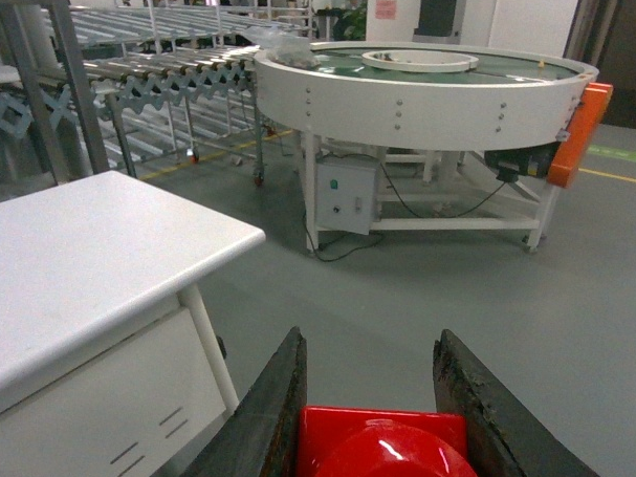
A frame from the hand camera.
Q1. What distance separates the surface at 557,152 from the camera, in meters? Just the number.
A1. 1.78

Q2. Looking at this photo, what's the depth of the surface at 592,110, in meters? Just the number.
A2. 1.70

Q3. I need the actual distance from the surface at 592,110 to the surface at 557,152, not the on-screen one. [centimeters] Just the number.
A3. 20

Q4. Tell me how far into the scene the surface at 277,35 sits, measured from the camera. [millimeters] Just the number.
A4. 1934

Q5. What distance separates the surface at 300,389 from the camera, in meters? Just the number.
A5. 0.08

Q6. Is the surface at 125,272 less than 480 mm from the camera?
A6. no

